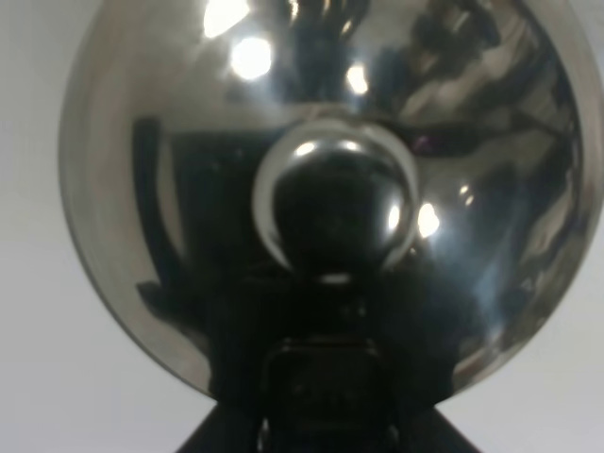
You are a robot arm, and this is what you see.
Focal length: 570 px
What's the distance from my viewpoint to the spot at pixel (78, 319), in mm? Just the number.
Answer:
303
Roughly how far is the spot at pixel (109, 365) from the spot at pixel (29, 203) in the actual scene, in mm? Just the number.
Answer:
97
Give me the range from the camera to the spot at pixel (29, 203). I need it in mm. Just the number.
Answer:
282
What is the depth value of the spot at pixel (109, 365), in mm? Just the number.
Answer:
315
What's the camera depth reading for the spot at pixel (46, 232), in mm? Just the number.
Answer:
289
Tell me the distance from the camera to the spot at pixel (72, 276). I need it in mm. Just the number.
Answer:
299
Tell me the distance from the camera to the spot at pixel (45, 241). I need it in mm. Just the number.
Answer:
289
How far away does the spot at pixel (24, 164) sit from the point where this was shot, in mm? Just the number.
Answer:
278
